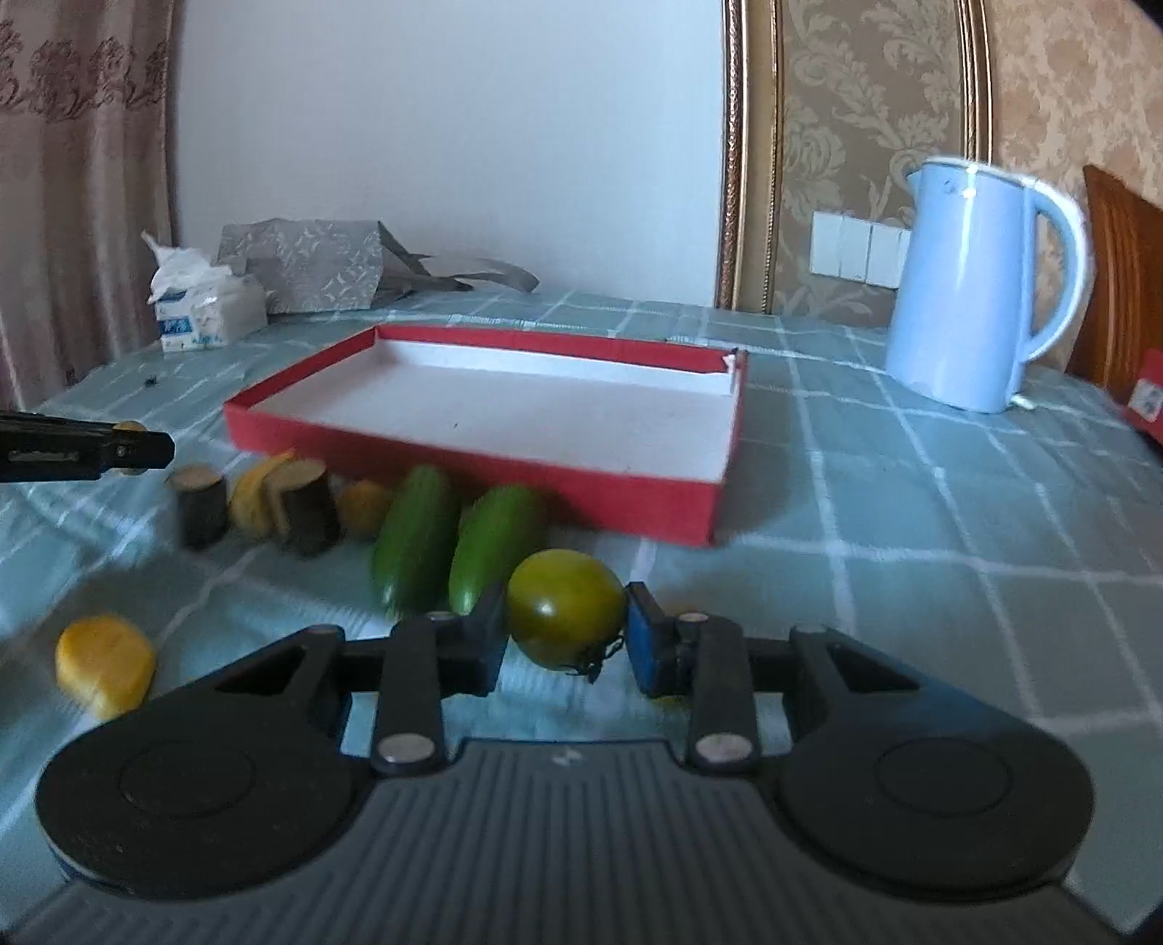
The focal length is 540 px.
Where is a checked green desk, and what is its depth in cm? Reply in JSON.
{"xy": [910, 509], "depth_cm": 26.5}
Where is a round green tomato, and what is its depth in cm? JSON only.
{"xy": [564, 607], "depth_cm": 12.4}
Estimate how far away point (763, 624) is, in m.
0.198
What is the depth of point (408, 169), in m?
0.835
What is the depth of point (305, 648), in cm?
8.0
